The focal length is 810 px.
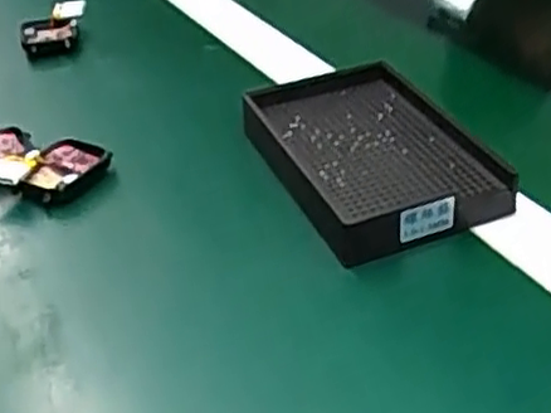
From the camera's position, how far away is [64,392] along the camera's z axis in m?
0.321

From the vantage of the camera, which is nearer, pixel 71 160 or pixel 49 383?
pixel 49 383

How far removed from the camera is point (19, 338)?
1.113 ft

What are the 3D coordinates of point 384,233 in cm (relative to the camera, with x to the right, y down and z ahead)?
(4.8, 1.2, 35.4)

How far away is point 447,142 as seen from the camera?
1.344 ft

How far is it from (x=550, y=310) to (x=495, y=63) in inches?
43.46

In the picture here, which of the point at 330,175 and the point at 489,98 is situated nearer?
the point at 330,175

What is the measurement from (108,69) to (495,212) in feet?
0.988

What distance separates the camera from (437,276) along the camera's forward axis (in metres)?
0.352

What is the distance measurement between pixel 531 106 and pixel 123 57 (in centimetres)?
108.0

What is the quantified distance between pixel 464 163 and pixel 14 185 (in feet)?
0.736

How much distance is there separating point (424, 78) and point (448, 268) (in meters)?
1.061

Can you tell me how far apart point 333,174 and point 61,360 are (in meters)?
0.152

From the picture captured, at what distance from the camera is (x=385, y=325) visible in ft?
1.093

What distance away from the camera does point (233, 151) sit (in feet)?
1.616

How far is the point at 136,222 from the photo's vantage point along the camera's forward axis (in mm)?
408

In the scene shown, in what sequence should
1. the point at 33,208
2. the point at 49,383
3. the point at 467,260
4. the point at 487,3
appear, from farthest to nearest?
1. the point at 487,3
2. the point at 33,208
3. the point at 467,260
4. the point at 49,383

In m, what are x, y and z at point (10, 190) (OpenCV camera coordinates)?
(-0.133, -0.008, 0.413)

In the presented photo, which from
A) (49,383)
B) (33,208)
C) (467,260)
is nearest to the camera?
(49,383)

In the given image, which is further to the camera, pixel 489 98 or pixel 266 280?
pixel 489 98

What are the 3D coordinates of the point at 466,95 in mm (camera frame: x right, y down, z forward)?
(330, -193, 1379)

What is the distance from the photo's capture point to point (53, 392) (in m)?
0.319

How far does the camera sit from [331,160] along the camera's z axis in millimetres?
405
